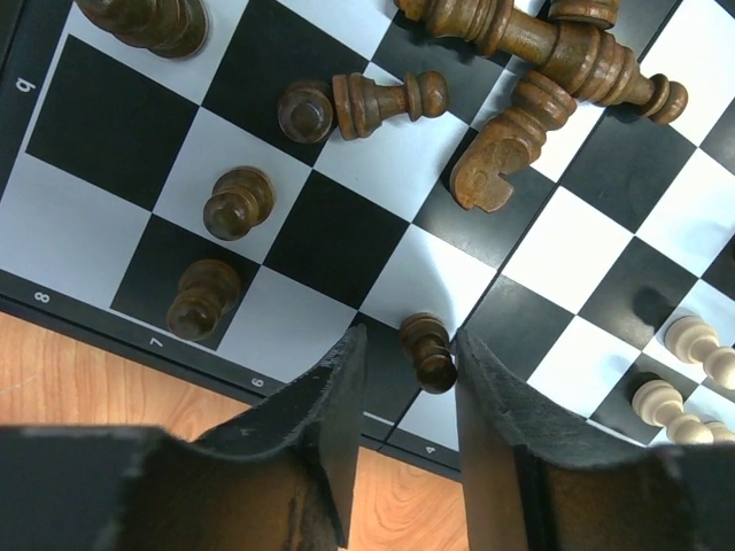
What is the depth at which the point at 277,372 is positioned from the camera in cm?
15.9

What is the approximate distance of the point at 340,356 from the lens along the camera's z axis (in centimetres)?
11.6

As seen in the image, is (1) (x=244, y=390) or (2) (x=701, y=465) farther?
(1) (x=244, y=390)

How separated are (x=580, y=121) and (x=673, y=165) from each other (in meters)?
0.035

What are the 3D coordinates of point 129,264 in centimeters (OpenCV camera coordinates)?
(-6.5, -0.3, 14.4)

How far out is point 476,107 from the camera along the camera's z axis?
0.134 meters

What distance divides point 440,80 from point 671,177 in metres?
0.082

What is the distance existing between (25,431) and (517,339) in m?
0.144

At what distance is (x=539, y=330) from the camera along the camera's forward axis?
160 mm

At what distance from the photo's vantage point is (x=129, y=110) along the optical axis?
130mm

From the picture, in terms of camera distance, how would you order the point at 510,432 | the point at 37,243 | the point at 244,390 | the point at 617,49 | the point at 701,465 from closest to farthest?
the point at 701,465 → the point at 510,432 → the point at 617,49 → the point at 37,243 → the point at 244,390

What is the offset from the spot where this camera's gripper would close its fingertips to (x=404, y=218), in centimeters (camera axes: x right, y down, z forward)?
(-0.2, -3.5, -0.5)

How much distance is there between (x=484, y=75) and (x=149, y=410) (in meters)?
0.154

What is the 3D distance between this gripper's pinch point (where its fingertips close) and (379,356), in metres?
0.016

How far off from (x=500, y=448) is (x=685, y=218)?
0.123m

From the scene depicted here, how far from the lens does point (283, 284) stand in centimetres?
14.9

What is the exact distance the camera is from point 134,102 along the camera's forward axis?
0.423 feet

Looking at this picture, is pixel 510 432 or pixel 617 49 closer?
pixel 510 432

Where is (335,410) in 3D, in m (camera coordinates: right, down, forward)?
(-0.005, 0.024, 0.089)

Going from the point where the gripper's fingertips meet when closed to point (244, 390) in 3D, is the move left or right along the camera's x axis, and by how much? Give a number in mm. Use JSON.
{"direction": "left", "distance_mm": 52}

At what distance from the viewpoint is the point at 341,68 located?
0.422 ft

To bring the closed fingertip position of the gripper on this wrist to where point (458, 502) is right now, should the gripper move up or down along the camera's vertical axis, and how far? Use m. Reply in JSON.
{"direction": "down", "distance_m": 0.078}

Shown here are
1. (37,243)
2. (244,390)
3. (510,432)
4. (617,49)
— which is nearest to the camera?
(510,432)

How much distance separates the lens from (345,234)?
0.474 ft

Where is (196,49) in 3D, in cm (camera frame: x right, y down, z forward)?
(-4.0, -5.4, 12.3)

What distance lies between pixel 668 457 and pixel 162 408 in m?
0.177
